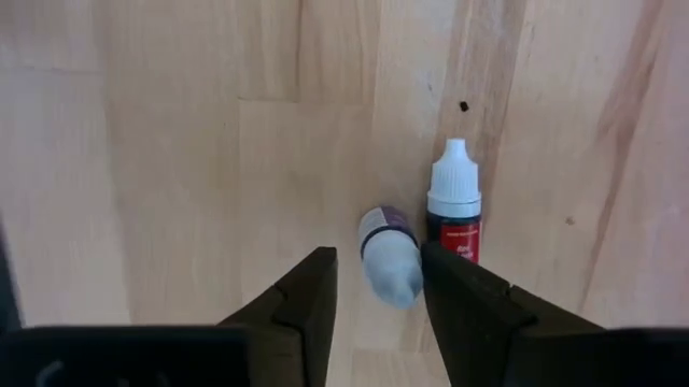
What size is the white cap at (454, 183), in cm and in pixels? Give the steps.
Real span: about 2.6 cm
Edge pixels: (454, 139), (454, 217)
Span in pixels = 217 - 139 = 78 px
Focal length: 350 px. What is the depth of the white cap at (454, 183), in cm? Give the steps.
Depth = focal length * real span / span in pixels = 350 * 2.6 / 78 = 11.7 cm
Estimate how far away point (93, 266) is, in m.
0.130
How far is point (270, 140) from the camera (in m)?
0.119
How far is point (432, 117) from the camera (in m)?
0.118
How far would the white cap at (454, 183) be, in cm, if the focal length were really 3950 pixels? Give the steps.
Depth = focal length * real span / span in pixels = 3950 * 2.6 / 78 = 131.7 cm
